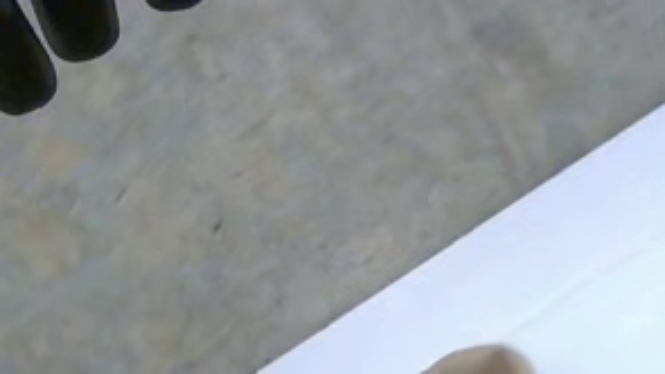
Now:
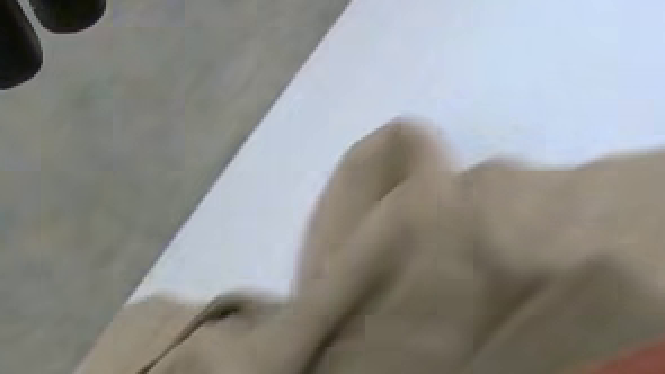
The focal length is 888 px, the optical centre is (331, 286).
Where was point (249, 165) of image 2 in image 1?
[347, 333]
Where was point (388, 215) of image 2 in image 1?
out of view
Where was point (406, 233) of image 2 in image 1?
out of view
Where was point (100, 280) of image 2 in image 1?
out of view
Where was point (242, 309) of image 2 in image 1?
out of view
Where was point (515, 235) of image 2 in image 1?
out of view
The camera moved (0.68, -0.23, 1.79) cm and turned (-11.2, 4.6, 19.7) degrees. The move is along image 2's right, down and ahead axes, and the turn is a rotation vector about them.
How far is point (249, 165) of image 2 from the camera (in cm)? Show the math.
Same point in image 1: (347, 333)
Lens distortion: small
With the camera's turn undone = (347, 333) rotated by (11.2, -4.6, -19.7) degrees = (262, 166)
Parallax in x = 262 - 249 = 13 px
Pixels from centre = 262 - 331 = -69 px
Depth = (focal length * move right - pixels from centre * move ahead) / parallax = (888 * 0.68 - (-69) * 1.79) / 13 = (603.84 - (-123.51)) / 13 = 727.35 / 13 = 56.0 cm
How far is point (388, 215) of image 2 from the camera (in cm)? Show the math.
Same point in image 1: out of view, so can't triangulate
Depth by eye ≈ 30.4 cm
